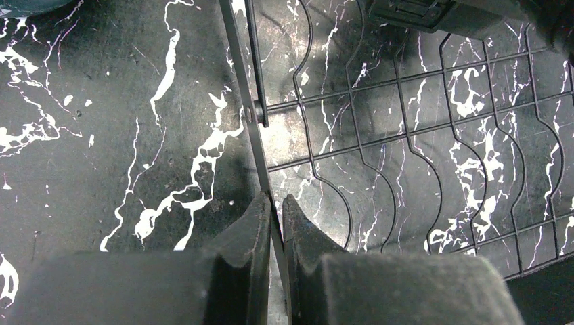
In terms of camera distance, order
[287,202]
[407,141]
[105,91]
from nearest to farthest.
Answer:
[287,202]
[105,91]
[407,141]

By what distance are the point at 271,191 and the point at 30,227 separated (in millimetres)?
154

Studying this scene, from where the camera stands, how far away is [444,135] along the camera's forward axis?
0.229 metres

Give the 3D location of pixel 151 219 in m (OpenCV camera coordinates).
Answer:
(-0.087, 0.036, 0.195)

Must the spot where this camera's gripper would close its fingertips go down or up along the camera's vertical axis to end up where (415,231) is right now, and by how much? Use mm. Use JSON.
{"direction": "down", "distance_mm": 35}

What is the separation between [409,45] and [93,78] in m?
0.223

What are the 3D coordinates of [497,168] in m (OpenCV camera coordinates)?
(0.178, 0.003, 0.239)

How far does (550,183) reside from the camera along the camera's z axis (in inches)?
9.79

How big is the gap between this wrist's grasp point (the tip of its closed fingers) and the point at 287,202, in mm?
18

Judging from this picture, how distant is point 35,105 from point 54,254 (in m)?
0.095

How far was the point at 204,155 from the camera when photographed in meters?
0.199

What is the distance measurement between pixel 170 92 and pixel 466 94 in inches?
8.85

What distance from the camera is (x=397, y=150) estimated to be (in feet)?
0.732

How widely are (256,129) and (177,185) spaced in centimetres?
6.5

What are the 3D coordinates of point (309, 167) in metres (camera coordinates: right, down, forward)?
(0.020, 0.002, 0.212)

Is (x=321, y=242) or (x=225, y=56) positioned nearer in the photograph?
(x=321, y=242)

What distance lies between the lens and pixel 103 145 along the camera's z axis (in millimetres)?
188

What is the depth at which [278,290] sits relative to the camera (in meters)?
0.211

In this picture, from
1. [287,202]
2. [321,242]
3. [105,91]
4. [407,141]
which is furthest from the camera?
[407,141]

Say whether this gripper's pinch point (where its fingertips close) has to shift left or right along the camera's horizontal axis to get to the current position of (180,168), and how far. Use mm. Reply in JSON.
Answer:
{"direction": "left", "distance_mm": 66}

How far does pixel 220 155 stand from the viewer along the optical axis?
0.201 meters

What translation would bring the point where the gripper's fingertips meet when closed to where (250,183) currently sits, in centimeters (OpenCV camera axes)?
(-2.0, -0.5, 5.6)

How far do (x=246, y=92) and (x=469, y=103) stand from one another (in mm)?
177

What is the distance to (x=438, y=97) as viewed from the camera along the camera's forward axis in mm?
227

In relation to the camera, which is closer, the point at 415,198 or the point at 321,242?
the point at 321,242

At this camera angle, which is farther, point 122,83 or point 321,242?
point 122,83

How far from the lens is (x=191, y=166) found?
0.198 metres
